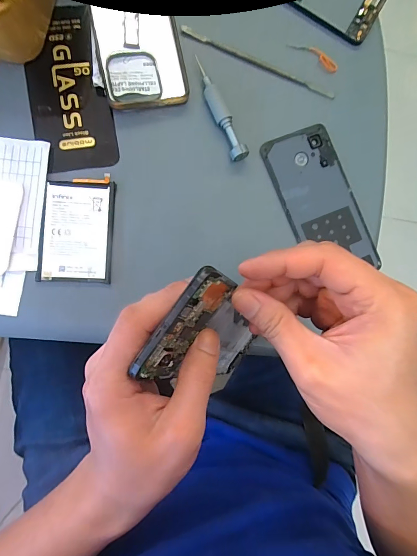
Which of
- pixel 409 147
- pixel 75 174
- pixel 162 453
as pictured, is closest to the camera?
pixel 162 453

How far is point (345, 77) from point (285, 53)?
2.70 inches

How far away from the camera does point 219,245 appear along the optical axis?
34.2 centimetres

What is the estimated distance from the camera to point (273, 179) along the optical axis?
33.7 cm

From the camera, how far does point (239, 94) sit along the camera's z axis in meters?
0.330

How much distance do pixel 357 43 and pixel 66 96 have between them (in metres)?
0.308

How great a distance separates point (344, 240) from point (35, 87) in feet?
1.100

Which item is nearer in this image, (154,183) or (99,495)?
(99,495)

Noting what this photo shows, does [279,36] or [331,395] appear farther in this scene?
[279,36]

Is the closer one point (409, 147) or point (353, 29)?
point (353, 29)

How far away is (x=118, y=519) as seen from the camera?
0.201 meters

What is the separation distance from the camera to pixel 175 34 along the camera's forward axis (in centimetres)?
33.6

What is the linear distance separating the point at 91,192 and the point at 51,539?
10.35 inches

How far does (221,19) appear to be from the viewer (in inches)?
13.57

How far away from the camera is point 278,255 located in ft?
0.602

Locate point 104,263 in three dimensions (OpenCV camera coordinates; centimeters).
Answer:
(-9.6, -1.4, 31.0)

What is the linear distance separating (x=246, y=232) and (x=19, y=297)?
0.222 metres

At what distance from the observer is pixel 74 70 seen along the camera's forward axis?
325mm

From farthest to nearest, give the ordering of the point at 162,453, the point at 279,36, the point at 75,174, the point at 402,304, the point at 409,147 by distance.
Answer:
the point at 409,147 → the point at 279,36 → the point at 75,174 → the point at 162,453 → the point at 402,304

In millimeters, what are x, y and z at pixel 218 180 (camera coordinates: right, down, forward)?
(10, -98, 339)

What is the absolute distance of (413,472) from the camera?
18.7cm

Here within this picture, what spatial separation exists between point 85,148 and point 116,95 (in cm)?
5.9

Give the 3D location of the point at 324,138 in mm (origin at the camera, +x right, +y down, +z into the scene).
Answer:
(118, -143, 344)
